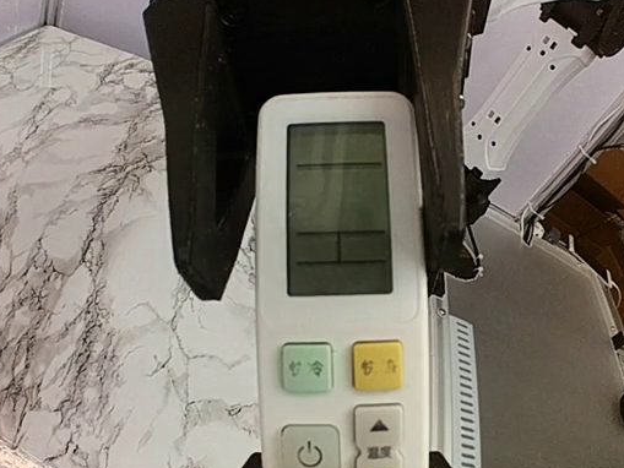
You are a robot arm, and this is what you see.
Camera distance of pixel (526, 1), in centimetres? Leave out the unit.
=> 23.6
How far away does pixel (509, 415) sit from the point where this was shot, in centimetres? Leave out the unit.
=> 40.9
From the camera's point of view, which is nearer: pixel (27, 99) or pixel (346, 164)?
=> pixel (346, 164)
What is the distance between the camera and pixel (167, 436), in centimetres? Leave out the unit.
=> 27.6
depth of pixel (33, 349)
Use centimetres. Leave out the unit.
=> 27.4
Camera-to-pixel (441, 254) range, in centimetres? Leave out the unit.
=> 7.6
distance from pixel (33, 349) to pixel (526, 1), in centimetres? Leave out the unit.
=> 45.7
